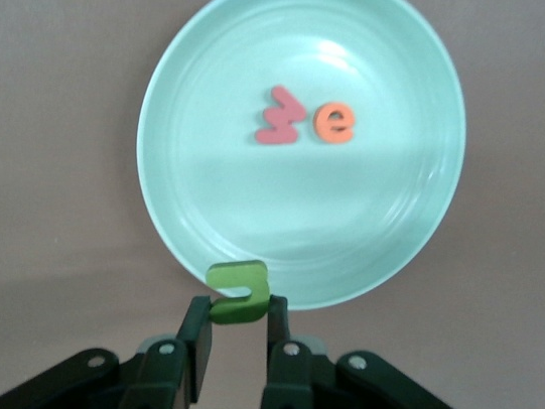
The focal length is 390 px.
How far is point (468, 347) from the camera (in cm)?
31.5
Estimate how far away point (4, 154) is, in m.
0.219
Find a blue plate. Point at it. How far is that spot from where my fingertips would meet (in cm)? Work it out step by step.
Where the fingertips would meet: pixel (240, 320), depth: about 16.4 cm
Blue plate: pixel (336, 217), depth: about 26.2 cm
Ahead = object depth - fingertip depth = 26.2 - 16.4 = 9.8 cm
Right of the fingertips: about 5.8 cm
Down from the fingertips: about -3.4 cm
Total distance = sqrt(ahead^2 + right^2 + down^2) = sqrt(9.8^2 + 5.8^2 + (-3.4)^2) = 11.9 cm
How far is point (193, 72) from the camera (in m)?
0.217
